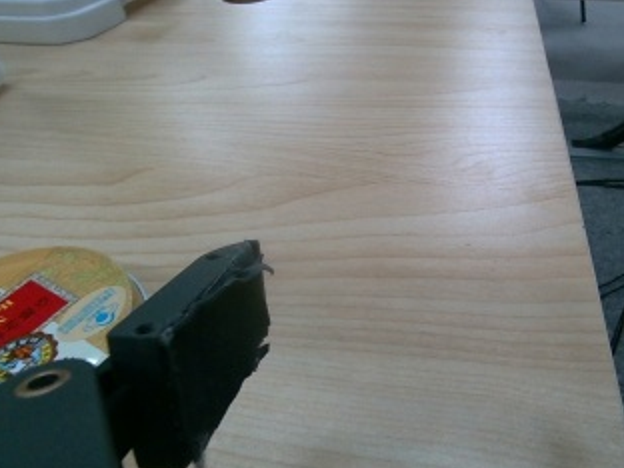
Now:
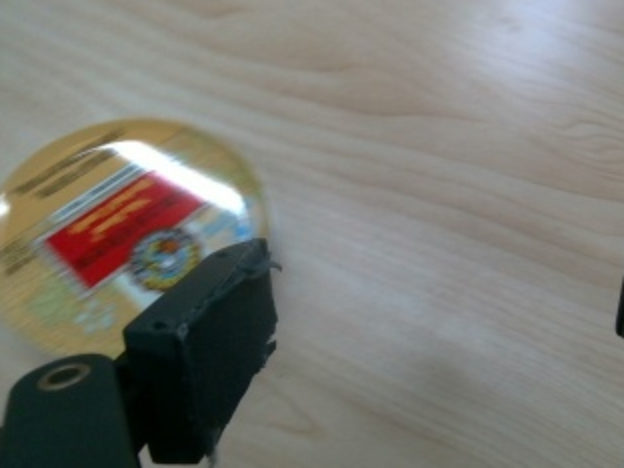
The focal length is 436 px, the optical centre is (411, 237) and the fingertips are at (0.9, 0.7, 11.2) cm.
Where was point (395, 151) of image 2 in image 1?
[286, 230]
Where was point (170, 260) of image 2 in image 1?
[20, 366]
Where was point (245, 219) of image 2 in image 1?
[106, 305]
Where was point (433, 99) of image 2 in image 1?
[319, 181]
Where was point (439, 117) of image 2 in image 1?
[326, 192]
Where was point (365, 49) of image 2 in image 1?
[252, 165]
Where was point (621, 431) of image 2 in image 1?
[611, 422]
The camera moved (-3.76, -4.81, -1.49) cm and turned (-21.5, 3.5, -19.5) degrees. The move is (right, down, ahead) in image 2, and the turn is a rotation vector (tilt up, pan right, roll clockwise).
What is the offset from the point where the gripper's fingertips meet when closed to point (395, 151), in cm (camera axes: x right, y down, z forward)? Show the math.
In image 1: (286, 230)
Lens distortion: small
Without the rotation = (286, 230) rotated by (21.5, -3.5, 19.5) degrees = (283, 5)
Shift in y = 5 - 151 = -146 px
Pixels from centre = 5 - 237 = -232 px
Depth = (focal length * move down - pixels from centre * move ahead) / shift = (436 * (-4.81) - (-232) * (-1.49)) / (-146) = (-2097.16 - 345.68) / (-146) = -2442.84 / (-146) = 16.7 cm
Right of the camera = (x - centre x) * depth / focal length = (395 - 411) * 16.7 / 436 = -0.6 cm
Down from the camera = (y - centre y) * depth / focal length = (151 - 237) * 16.7 / 436 = -3.3 cm
From the fingertips = (right, down, depth) - fingertips = (-0.6, -3.3, 16.7) - (0.9, 0.7, 11.2) = (-1.5, -4.0, 5.5) cm
Between the fingers? no
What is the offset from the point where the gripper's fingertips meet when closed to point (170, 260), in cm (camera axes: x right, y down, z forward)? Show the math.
In image 1: (20, 366)
Lens distortion: small
Without the rotation = (20, 366) rotated by (21.5, -3.5, 19.5) degrees = (-33, 52)
Shift in y = 52 - 260 = -208 px
Pixels from centre = 52 - 237 = -185 px
Depth = (focal length * move down - pixels from centre * move ahead) / shift = (436 * (-4.81) - (-185) * (-1.49)) / (-208) = (-2097.16 - 275.65) / (-208) = -2372.81 / (-208) = 11.4 cm
Right of the camera = (x - centre x) * depth / focal length = (170 - 411) * 11.4 / 436 = -6.3 cm
Down from the camera = (y - centre y) * depth / focal length = (260 - 237) * 11.4 / 436 = 0.6 cm
From the fingertips = (right, down, depth) - fingertips = (-6.3, 0.6, 11.4) - (0.9, 0.7, 11.2) = (-7.2, -0.1, 0.2) cm
Between the fingers? no
